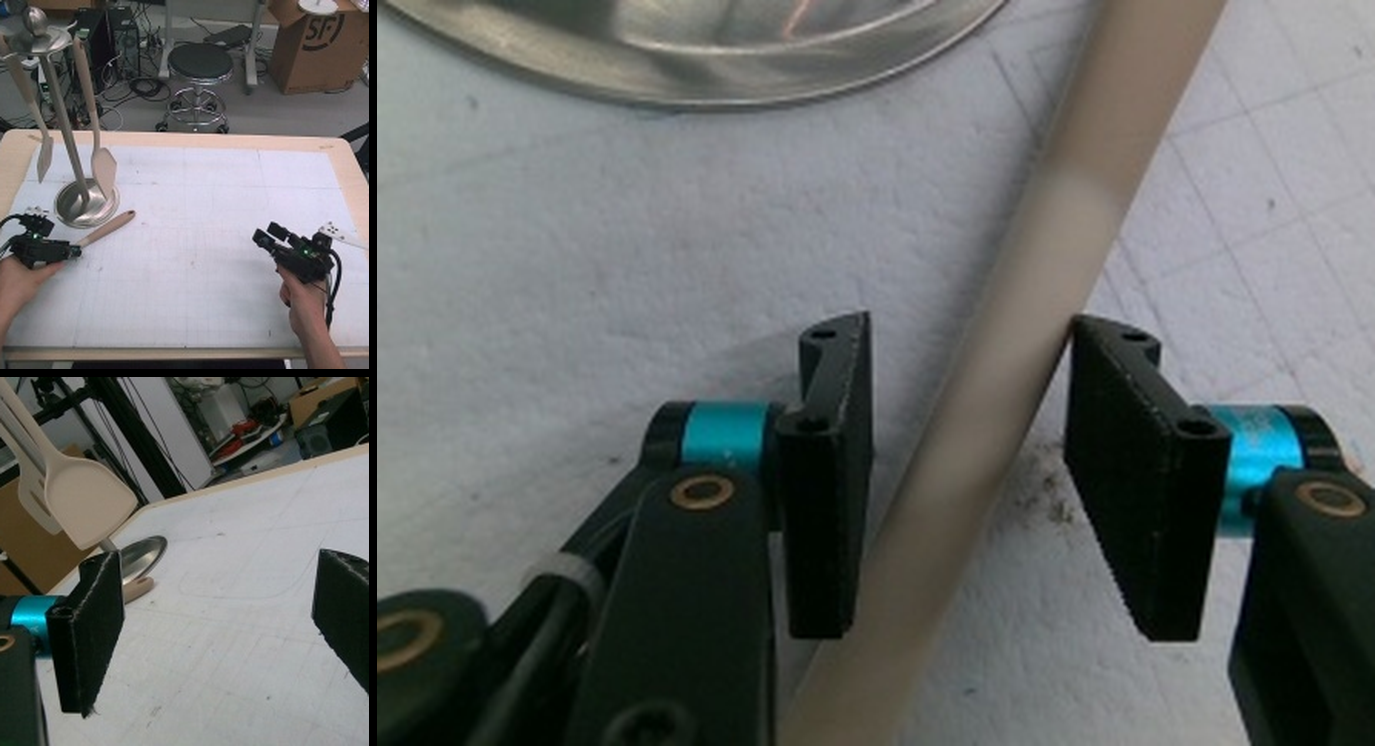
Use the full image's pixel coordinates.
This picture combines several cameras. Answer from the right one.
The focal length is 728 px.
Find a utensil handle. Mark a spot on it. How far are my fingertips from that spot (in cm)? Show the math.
Where the fingertips would meet: at (968, 384), depth: about 11.2 cm
Utensil handle: at (1015, 359), depth: about 9.4 cm
Forward = object depth - fingertip depth = 9.4 - 11.2 = -1.8 cm
Right of the fingertips: about 0.4 cm
Down from the fingertips: about -0.4 cm
Total distance = sqrt(forward^2 + right^2 + down^2) = sqrt((-1.8)^2 + 0.4^2 + (-0.4)^2) = 1.9 cm
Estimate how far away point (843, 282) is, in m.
0.112
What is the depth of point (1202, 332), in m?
0.124
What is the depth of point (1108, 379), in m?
0.084
